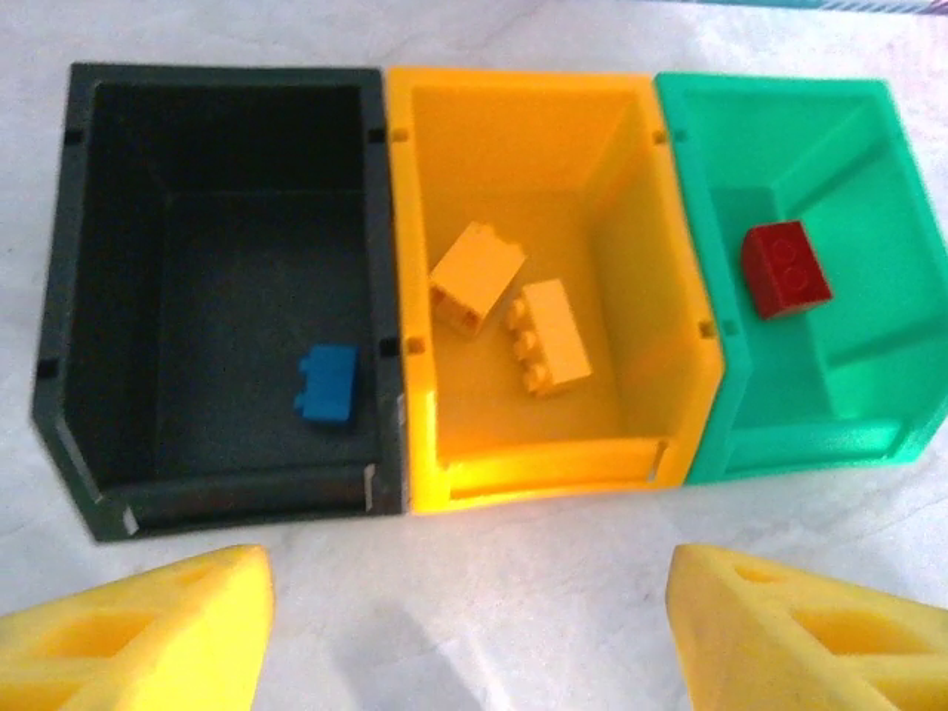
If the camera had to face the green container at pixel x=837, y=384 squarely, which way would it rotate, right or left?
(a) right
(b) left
(a) right
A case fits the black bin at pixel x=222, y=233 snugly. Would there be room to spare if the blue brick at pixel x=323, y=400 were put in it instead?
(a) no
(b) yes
(b) yes
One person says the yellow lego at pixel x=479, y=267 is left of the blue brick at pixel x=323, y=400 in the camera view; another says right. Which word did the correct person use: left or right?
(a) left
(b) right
(b) right
